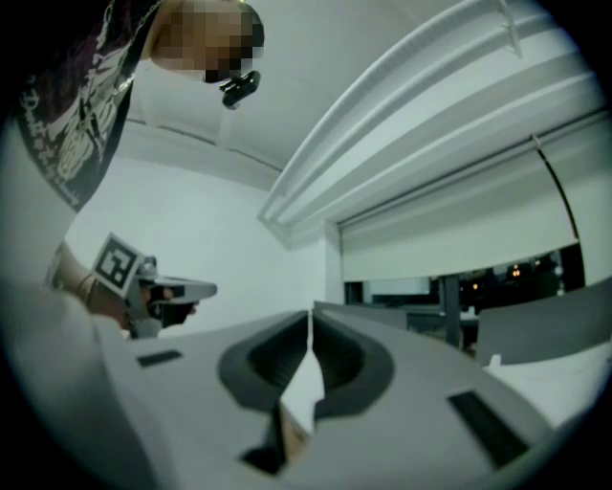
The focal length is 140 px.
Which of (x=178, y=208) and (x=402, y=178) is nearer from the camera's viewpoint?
(x=402, y=178)

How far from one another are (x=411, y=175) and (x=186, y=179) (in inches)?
92.55

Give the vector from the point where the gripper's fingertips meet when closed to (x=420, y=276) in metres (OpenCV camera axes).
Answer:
(0.724, 0.170, 0.678)

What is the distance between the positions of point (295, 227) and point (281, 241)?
281mm

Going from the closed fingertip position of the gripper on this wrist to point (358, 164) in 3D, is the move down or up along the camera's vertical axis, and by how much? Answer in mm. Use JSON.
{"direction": "up", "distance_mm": 635}

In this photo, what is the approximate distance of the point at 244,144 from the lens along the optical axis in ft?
6.969

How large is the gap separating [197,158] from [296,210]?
5.453 ft

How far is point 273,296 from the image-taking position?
173.0 centimetres

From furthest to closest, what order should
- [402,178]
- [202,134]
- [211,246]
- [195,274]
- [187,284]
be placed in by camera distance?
[202,134] → [211,246] → [195,274] → [402,178] → [187,284]

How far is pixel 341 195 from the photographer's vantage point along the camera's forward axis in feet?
4.306

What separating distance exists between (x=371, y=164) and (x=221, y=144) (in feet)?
7.611

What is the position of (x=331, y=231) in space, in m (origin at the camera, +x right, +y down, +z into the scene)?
(0.225, -0.107, 1.455)

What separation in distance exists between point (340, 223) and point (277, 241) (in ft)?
3.095

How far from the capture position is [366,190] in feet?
3.387

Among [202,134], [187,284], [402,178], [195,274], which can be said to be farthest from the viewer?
[202,134]

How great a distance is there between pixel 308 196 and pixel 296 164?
53.6cm

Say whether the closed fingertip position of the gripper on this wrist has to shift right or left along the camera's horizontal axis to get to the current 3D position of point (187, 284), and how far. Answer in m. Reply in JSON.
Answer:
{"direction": "left", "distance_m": 0.167}

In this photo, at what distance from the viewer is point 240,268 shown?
1.597 meters

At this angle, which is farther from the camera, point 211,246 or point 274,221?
point 274,221

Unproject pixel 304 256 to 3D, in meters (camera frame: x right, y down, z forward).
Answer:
(-0.055, 0.169, 1.683)

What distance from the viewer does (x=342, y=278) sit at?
4.524 ft

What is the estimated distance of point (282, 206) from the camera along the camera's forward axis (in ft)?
5.369

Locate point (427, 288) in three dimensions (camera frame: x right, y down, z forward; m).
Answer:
(0.830, 0.329, 0.815)

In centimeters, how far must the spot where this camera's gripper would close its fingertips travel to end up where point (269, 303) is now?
179.4

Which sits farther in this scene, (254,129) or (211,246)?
(254,129)

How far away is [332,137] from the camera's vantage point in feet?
4.671

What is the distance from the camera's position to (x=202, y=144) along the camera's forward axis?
1.672m
